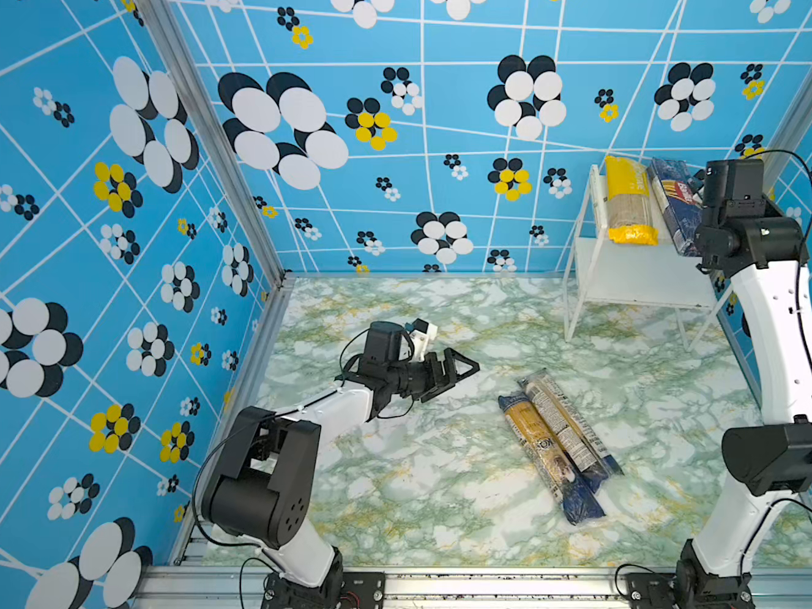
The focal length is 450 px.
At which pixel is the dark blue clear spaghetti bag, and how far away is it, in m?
(579, 500), 0.817 m
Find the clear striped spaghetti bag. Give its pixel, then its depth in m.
(591, 456), 0.874 m
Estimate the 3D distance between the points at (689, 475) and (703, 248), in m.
0.50
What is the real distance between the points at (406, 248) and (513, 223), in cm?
29.2
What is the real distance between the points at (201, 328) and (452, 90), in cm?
69.9
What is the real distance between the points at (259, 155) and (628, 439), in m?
1.00
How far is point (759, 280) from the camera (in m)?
0.50
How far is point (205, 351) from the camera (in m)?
0.95
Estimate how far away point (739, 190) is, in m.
0.56
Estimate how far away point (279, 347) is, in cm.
108.4
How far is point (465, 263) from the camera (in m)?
1.24
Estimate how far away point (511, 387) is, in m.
1.01
